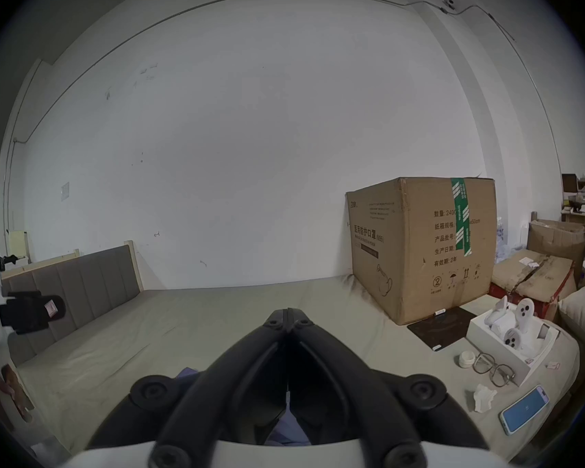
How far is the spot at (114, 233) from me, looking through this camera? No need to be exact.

approximately 111 cm

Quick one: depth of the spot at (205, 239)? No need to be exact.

approximately 114 cm

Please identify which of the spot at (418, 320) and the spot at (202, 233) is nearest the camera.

the spot at (418, 320)

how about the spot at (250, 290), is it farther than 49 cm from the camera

yep

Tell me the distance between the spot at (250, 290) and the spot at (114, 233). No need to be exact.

approximately 122 cm

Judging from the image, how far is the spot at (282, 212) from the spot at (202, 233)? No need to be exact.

approximately 52 cm

